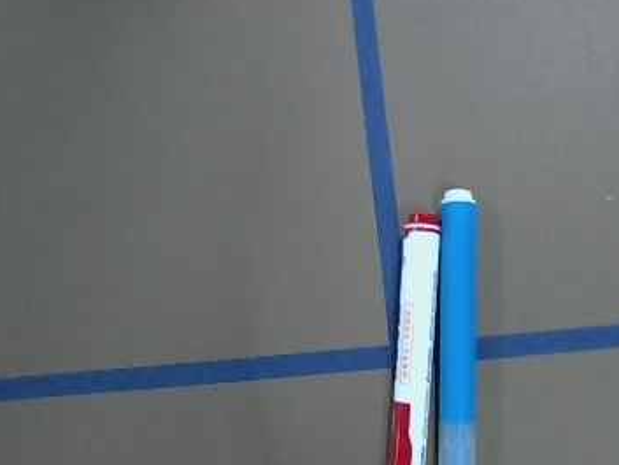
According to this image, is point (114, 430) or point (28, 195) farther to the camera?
point (28, 195)

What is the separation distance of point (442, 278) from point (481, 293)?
21 millimetres

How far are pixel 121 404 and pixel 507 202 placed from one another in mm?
191

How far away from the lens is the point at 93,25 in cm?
39.1

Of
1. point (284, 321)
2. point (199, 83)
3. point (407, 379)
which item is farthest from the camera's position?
point (199, 83)

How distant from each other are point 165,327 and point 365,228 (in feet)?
0.322

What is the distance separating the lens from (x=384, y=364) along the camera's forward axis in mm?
347

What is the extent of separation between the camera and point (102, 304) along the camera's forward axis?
0.368 m

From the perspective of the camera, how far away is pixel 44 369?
1.201ft

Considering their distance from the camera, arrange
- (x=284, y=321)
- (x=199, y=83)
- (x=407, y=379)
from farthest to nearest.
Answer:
(x=199, y=83) → (x=284, y=321) → (x=407, y=379)

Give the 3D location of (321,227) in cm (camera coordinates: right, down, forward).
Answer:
(0.6, -0.2, 36.1)

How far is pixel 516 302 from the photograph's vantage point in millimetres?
344

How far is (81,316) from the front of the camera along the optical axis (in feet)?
1.207

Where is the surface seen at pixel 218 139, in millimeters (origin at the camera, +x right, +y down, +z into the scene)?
(-40, -41, 374)

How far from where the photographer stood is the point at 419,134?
1.188ft

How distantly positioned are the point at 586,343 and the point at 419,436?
83 mm

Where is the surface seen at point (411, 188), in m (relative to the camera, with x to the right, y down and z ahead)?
(0.045, -0.019, 0.358)

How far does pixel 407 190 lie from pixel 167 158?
109 mm

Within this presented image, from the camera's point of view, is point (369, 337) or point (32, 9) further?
point (32, 9)

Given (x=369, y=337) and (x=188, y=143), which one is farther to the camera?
(x=188, y=143)

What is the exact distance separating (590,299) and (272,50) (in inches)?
7.10

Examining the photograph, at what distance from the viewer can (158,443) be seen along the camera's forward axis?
0.354 meters

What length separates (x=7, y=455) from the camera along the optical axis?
0.362m
